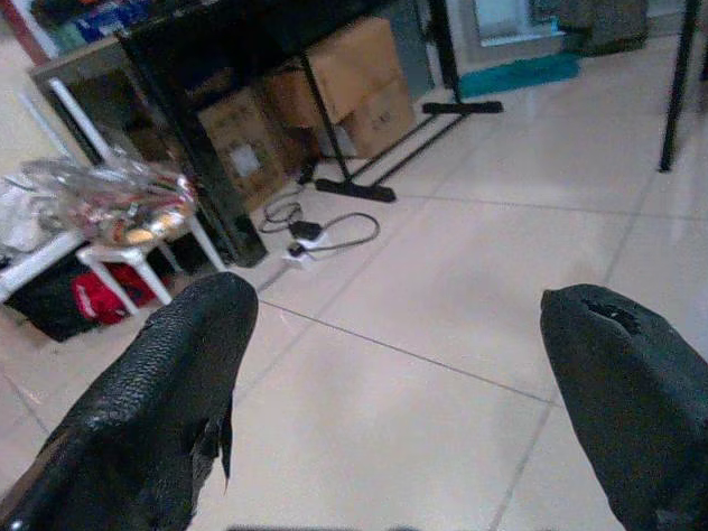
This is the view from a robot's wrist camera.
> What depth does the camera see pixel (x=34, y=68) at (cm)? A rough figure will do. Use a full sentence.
Seen from the camera, pixel (x=34, y=68) lies at a depth of 134 cm.
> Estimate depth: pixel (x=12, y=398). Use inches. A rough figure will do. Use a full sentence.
In this image, the depth of pixel (x=12, y=398) is roughly 47 in.
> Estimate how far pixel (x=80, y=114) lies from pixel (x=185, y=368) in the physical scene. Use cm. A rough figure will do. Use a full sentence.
The distance from pixel (x=185, y=368) to pixel (x=80, y=114) is 144 cm.
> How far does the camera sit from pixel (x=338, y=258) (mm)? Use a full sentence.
The range from the camera to pixel (x=338, y=258) is 1221 mm.
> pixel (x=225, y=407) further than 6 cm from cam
Yep.
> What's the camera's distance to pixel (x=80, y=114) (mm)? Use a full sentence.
Relative to the camera, pixel (x=80, y=114) sits at a depth of 1243 mm.
